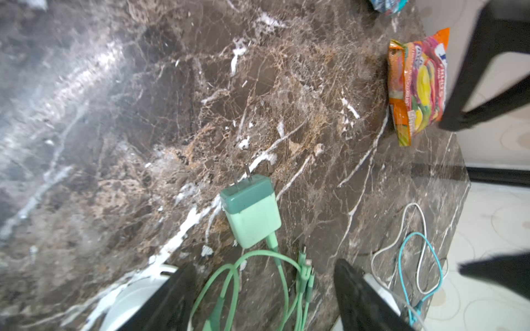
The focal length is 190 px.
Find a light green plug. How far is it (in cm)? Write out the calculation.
Location: (249, 198)
Endpoints: (228, 220), (275, 201)
Size in pixels = √((275 − 228)² + (220 − 201)²) = 51 px
True size ≈ 4.1 cm
Distance = focal length × true size ÷ size in pixels = 190 × 4.1 ÷ 51 = 15.3 cm
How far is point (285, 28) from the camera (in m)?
0.180
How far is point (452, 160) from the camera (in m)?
0.410
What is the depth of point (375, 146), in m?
0.266
